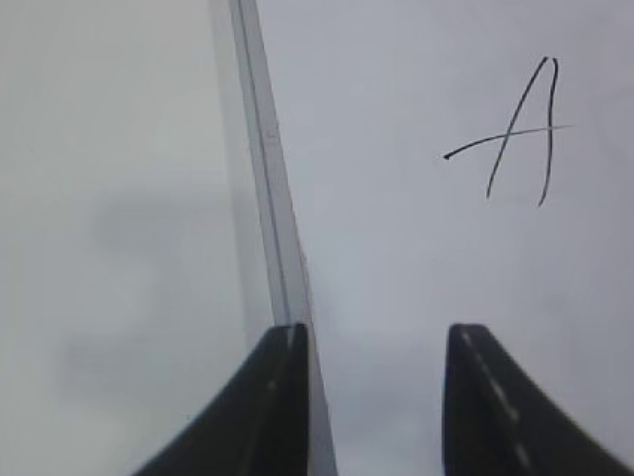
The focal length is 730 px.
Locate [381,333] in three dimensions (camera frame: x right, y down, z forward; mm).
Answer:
(29, 43, 335)

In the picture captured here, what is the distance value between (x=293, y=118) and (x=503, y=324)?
0.170m

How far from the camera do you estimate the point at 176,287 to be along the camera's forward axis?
1.207 feet

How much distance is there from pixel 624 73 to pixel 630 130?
0.140 feet

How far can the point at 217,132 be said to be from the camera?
0.422m

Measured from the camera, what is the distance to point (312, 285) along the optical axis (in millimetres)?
354

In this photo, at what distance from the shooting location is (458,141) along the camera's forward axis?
38.9cm

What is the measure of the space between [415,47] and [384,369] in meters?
0.206

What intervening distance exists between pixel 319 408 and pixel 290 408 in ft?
0.744

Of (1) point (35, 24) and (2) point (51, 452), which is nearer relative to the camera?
(2) point (51, 452)

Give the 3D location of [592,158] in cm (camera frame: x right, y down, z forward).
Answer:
(14.2, -4.1, 37.0)

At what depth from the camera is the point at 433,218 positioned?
1.197 ft

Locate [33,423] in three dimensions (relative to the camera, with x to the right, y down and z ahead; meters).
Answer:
(-0.124, 0.080, 0.340)

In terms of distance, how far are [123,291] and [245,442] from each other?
0.984ft

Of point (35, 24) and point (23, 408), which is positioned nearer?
point (23, 408)

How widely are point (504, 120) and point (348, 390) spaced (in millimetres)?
172

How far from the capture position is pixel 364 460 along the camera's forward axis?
12.04 inches

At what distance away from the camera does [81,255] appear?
1.269 ft

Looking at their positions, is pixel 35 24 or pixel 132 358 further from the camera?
pixel 35 24

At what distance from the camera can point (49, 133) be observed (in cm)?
44.1

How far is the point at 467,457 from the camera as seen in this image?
0.327ft
